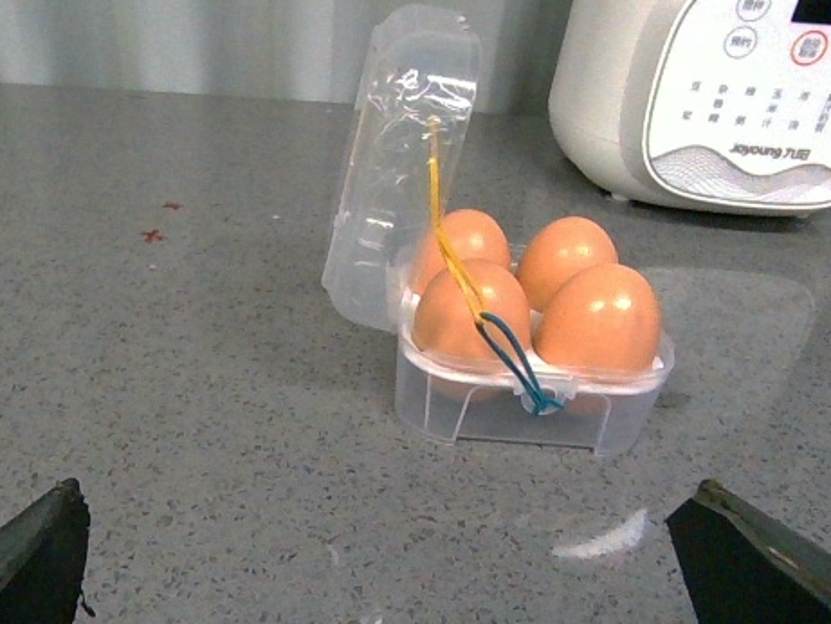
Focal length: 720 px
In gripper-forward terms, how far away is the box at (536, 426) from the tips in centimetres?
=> 13.7
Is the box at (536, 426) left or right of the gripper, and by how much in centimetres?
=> right by 7.2
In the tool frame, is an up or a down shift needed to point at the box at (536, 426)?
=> down
